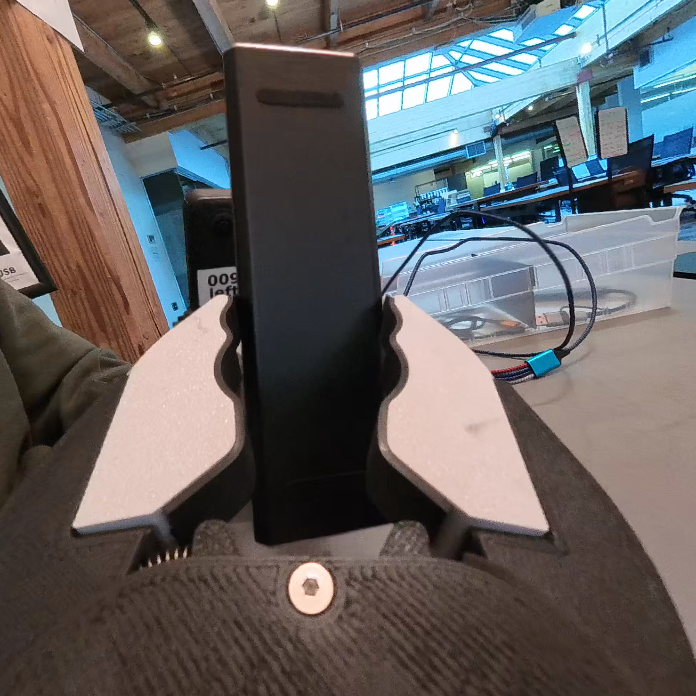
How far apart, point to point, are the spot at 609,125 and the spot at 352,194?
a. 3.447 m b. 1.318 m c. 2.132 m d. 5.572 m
a
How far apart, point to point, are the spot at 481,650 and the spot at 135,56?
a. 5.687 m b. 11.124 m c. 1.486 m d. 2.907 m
a
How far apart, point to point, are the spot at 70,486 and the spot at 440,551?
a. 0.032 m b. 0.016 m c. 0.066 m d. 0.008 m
c
